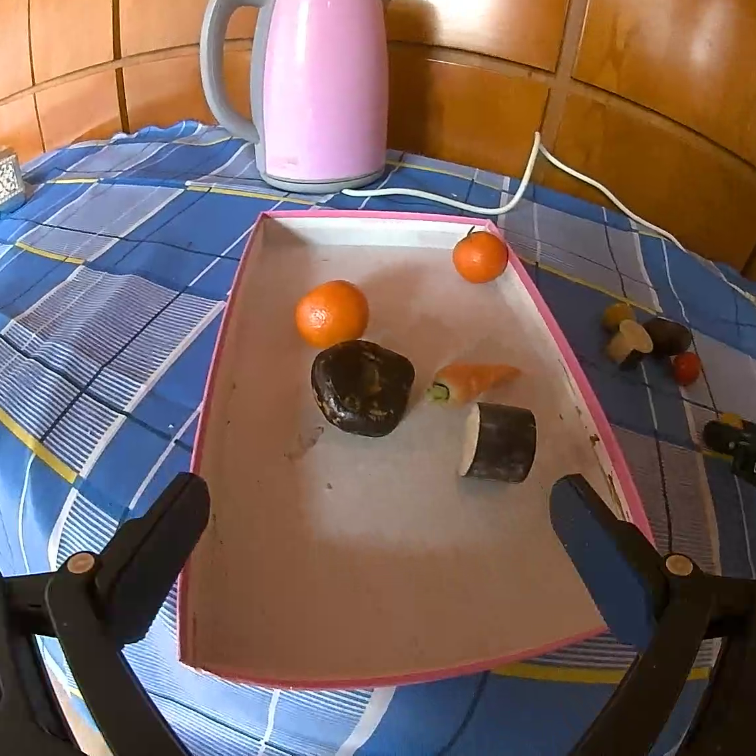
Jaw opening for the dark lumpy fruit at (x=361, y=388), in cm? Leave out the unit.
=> 4.6
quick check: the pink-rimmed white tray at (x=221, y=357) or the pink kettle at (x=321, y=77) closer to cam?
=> pink-rimmed white tray
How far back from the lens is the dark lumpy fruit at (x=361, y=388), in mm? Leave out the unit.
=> 184
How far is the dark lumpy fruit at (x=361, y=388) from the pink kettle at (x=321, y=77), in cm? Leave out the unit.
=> 30.1
